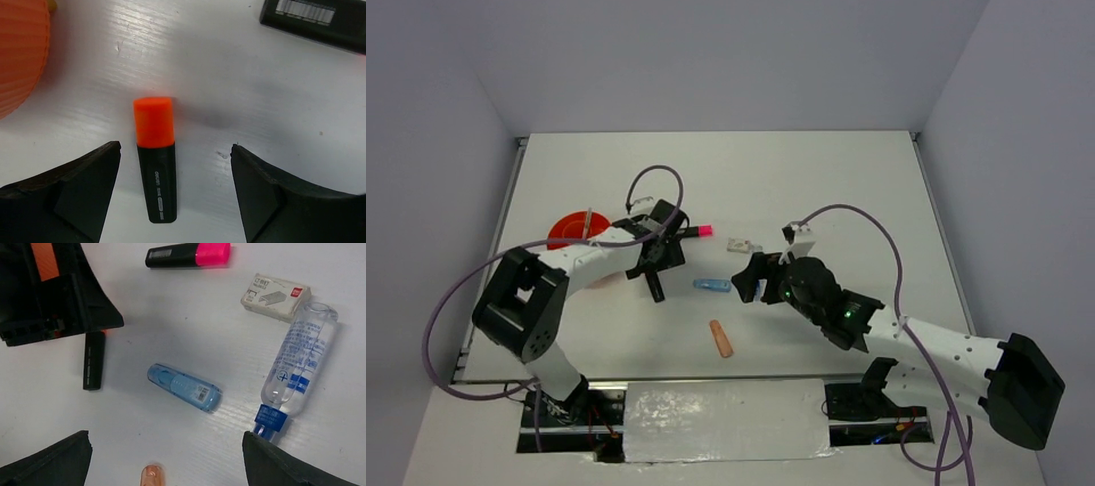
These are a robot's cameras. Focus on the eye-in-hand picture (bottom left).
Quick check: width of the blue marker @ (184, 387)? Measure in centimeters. 2.4 cm
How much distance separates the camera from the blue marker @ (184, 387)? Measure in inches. 11.1 in
